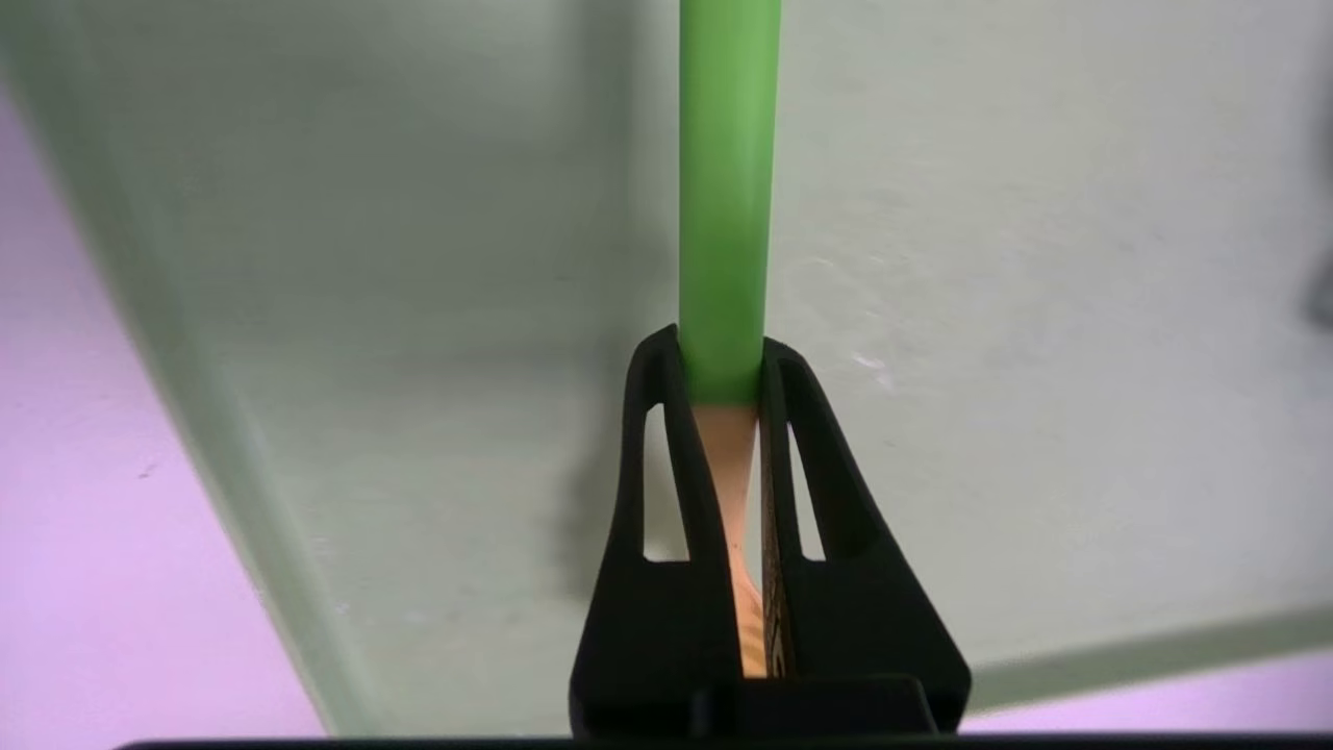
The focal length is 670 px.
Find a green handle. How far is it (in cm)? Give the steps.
Pixel: (724, 272)
Endpoints: (680, 201), (770, 202)
Span in the image = sqrt((770 - 680)^2 + (202 - 201)^2) = 90 px
True span ≈ 1.6 cm
Distance = focal length * true span / span in the image = 670 * 1.6 / 90 = 11.9 cm
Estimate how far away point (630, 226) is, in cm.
14.1
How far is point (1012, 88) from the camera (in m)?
0.138
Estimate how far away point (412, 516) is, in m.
0.164
